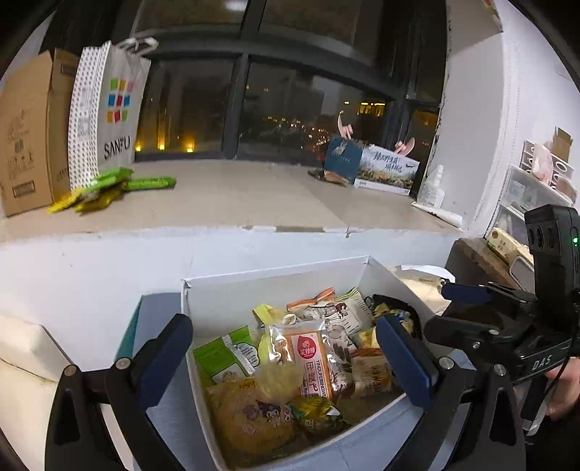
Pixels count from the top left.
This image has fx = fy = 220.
(1) Where in the image can you see a green packet? Write 'absent' for anything that's not in the picture.
Solution: <227, 357>
(2) What's the depth to the yellow bag at <247, 417>? Write 'absent' for anything that's not in the picture.
Solution: ~6.3 in.
(3) Estimate the distance from the camera to pixel <439, 91>.
Solution: ~23.6 in.
(4) Let me know whether the white box at <232, 286> is farther from the camera than 6.8 in. Return a boolean. Write 'absent' for anything that's not in the picture.
Solution: True
(5) Give the depth of the orange-labelled packet at <312, 359> relative to the camera. Write 'absent' for anything that's not in the picture.
Solution: ~9.2 in.
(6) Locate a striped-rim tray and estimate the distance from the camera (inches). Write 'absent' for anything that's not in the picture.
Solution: absent
